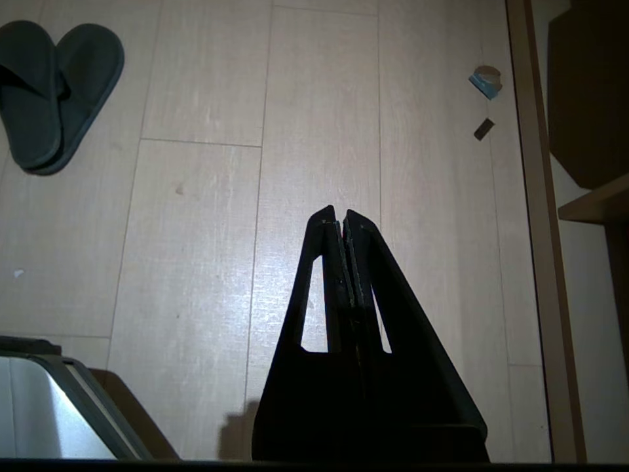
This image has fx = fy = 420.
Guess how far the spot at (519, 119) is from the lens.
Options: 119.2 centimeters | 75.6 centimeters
75.6 centimeters
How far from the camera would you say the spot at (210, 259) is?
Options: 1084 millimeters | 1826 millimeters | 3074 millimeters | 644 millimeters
644 millimeters
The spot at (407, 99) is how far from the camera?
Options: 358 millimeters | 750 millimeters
750 millimeters
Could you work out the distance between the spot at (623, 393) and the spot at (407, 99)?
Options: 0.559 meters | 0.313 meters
0.559 meters
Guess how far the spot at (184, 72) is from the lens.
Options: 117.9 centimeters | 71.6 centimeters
71.6 centimeters
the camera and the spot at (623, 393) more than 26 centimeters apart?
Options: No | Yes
Yes
